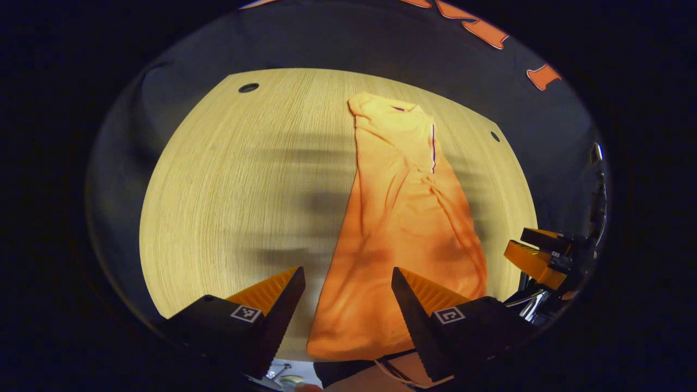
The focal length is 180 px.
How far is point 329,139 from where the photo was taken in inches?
12.18

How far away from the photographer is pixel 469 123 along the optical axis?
0.46 metres

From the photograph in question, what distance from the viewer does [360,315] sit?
0.20 meters

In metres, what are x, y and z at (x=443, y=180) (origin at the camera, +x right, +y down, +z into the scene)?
(0.195, -0.044, 0.318)

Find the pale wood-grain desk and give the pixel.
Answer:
(228, 180)

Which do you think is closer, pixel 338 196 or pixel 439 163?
pixel 338 196

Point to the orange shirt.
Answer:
(403, 228)

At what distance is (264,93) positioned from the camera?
13.04 inches

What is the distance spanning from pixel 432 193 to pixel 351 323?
28.9 cm

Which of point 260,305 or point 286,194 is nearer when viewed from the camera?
point 260,305

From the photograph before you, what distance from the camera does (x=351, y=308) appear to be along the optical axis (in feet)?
0.67

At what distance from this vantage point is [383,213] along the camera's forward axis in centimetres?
26.6

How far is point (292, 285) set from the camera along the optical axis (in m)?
0.11

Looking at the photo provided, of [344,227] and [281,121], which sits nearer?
[344,227]

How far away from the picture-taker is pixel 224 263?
0.644 feet

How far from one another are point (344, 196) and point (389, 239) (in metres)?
0.10

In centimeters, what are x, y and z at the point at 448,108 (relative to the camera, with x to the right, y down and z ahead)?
(35.7, -36.6, 46.2)

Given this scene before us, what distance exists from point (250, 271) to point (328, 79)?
1.845 feet

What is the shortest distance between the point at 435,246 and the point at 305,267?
0.21 m
